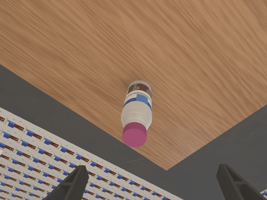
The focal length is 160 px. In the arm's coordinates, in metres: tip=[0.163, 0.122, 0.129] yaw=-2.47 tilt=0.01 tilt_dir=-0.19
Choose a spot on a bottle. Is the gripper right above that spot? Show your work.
Bottle: pixel (136, 113)
Spot straight below the gripper: (149, 75)
Gap right in the image ≈ -0.019 m
Gap up in the image ≈ -0.012 m
Image right, in the arm's axes = (cos(yaw), sin(yaw)) = (cos(-2.47), sin(-2.47)) = (-0.783, -0.622)
Image up, in the arm's axes = (-sin(yaw), cos(yaw)) = (0.622, -0.783)
Move = gap right · image right + gap up · image up = -0.019 · (-0.783, -0.622) + (-0.012) · (0.622, -0.783) = (0.007, 0.021) m
New position = tip + move = (0.163, 0.122) + (0.007, 0.021) = (0.170, 0.143) m
Distance to move = √(0.007² + 0.021²) = 0.022 m
Lined up (within 0.02 m)? 0.022 ≥ 0.02, so no
